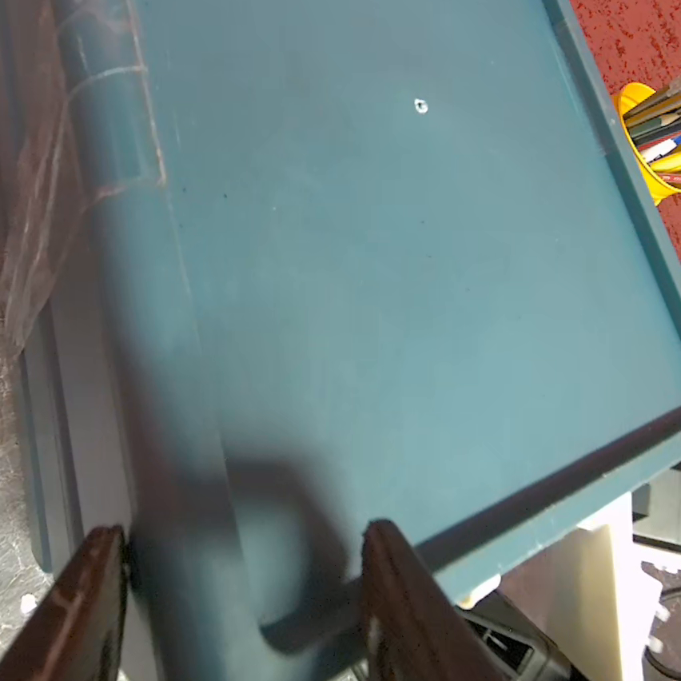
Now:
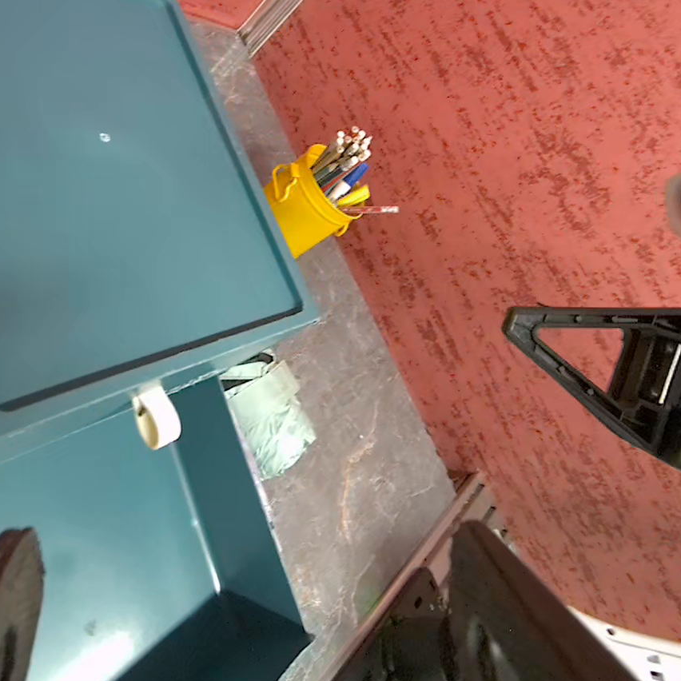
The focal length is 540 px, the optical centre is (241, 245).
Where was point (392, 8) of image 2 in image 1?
out of view
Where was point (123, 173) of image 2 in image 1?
[444, 165]
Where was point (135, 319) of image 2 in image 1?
[467, 433]
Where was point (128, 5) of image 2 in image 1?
out of view
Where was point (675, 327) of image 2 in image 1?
moved
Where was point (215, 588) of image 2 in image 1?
out of view
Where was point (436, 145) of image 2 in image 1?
out of view
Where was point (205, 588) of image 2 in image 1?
out of view
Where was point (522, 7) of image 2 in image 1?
out of view
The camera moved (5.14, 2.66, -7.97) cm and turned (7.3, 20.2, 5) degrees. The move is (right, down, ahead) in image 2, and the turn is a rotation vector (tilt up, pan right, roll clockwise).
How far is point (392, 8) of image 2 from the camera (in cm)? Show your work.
Same point in image 1: out of view, so can't triangulate
Depth by eye ≈ 77.8 cm
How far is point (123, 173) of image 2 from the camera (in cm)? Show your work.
Same point in image 1: (444, 165)
Lens distortion: small
With the camera's turn undone = (444, 165) rotated by (-7.3, -20.2, -5) degrees = (240, 230)
Parallax in x = 240 − 123 = 117 px
Pixels from centre = 240 − 241 = -1 px
Depth = (focal length × move right − pixels from centre × move ahead) / parallax = (540 × 5.14 − (-1) × (-7.97)) / 117 = (2775.6 − 7.97) / 117 = 2767.63 / 117 = 23.7 cm
